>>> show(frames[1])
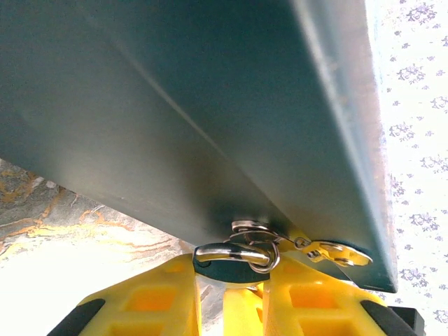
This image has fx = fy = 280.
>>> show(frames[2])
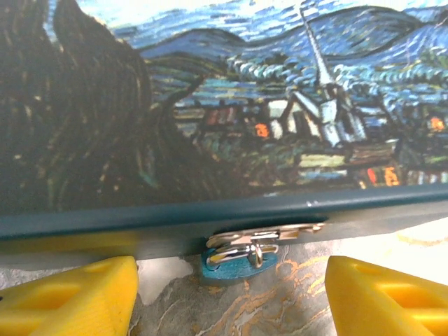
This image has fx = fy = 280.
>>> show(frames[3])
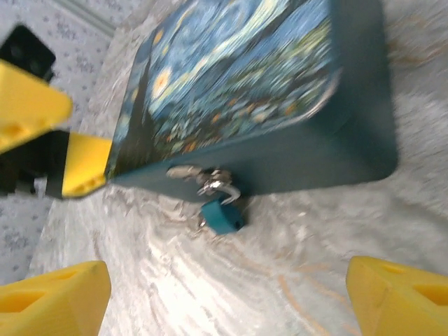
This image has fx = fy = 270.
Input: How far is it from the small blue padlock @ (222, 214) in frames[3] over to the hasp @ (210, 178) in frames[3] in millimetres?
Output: ~37mm
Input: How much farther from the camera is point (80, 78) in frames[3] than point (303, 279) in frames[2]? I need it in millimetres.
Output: 602mm
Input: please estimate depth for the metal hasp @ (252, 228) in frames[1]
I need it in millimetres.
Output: ~81mm
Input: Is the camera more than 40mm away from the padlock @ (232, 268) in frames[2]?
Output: Yep
